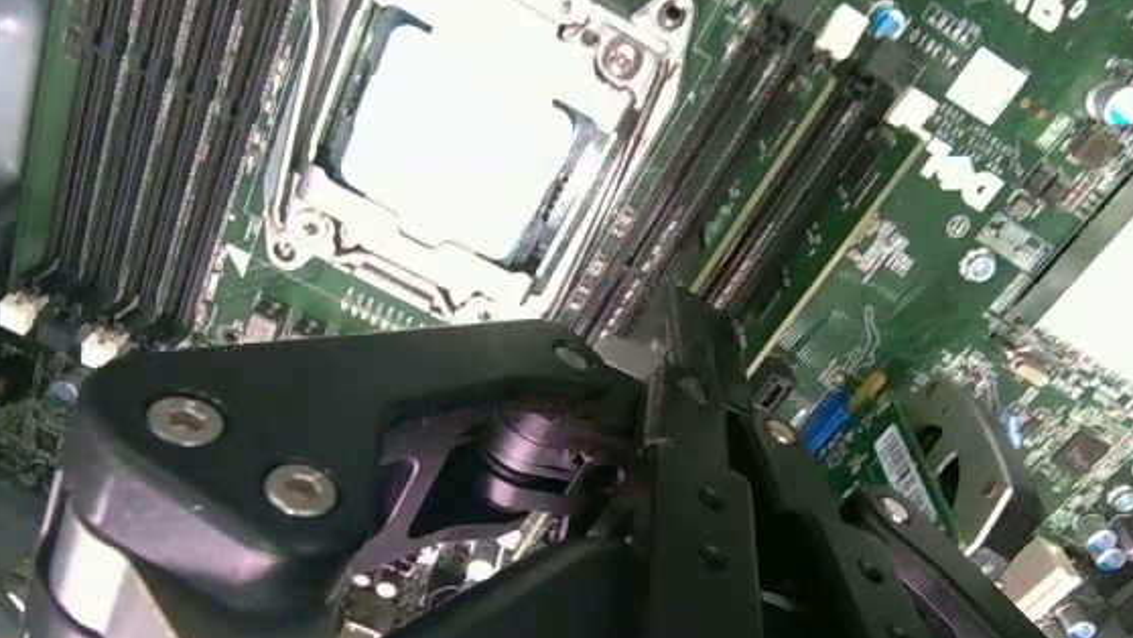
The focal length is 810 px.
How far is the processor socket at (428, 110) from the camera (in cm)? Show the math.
Actual size ≈ 7.3 cm
Edge pixels: (315, 73), (633, 178)
Size in pixels = √((633 - 315)² + (178 - 73)²) = 335 px
Depth = focal length × actual size / size in pixels = 810 × 7.3 / 335 = 17.7 cm
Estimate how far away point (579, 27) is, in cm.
16.7
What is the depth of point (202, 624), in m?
0.066
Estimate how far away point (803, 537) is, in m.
0.102
